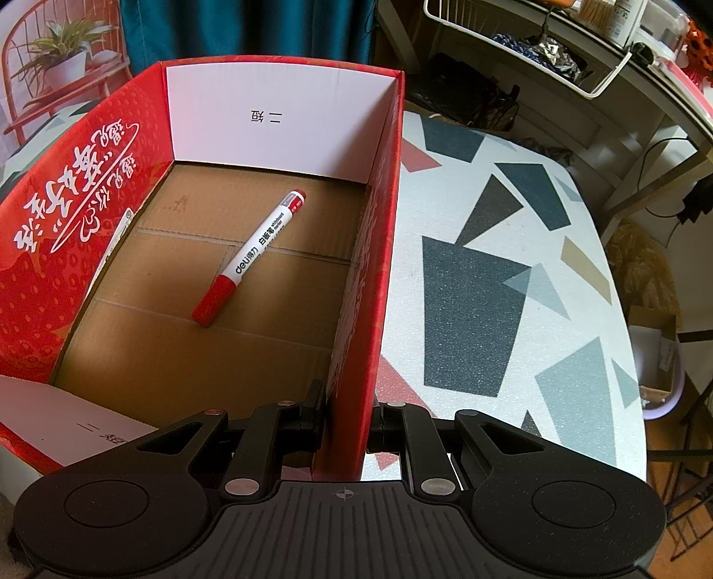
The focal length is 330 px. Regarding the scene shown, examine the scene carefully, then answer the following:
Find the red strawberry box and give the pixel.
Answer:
(369, 285)

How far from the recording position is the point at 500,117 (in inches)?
28.45

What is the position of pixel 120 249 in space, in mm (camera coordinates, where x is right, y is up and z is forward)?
(-197, 58, 247)

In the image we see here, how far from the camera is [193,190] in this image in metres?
0.29

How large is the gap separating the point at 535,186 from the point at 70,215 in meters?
0.52

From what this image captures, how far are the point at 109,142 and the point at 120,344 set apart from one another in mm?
161

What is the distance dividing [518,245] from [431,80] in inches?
27.67

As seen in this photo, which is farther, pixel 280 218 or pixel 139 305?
pixel 280 218

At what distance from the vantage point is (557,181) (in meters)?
0.40

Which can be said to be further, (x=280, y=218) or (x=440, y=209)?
(x=440, y=209)

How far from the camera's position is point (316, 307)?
9.58 inches

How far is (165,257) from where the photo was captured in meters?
0.25

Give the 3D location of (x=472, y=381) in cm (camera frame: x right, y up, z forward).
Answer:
(9.8, -5.0, 23.2)

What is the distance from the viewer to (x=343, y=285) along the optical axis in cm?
25.5

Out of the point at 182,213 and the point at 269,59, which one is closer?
the point at 269,59

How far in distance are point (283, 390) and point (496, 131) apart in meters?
0.91

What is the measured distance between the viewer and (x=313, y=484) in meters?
0.06

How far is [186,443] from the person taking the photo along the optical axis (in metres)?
0.07
